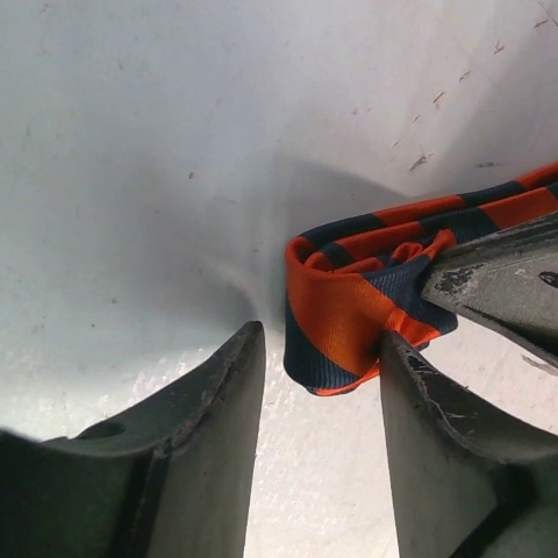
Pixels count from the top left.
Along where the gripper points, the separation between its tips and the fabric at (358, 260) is 0.018 metres.
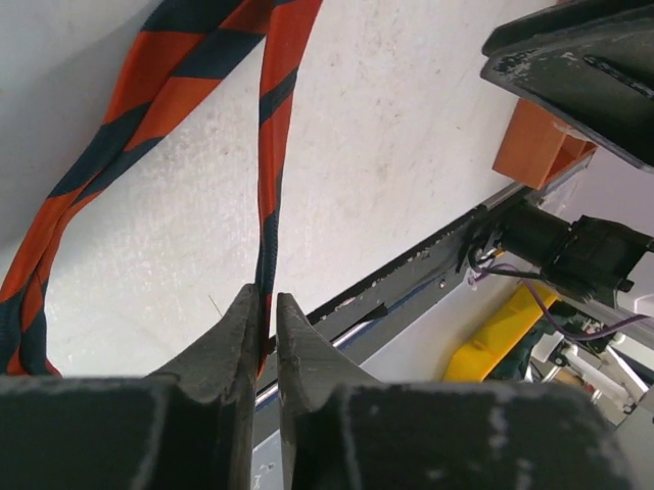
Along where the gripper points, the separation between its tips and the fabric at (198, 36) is 0.080 metres.
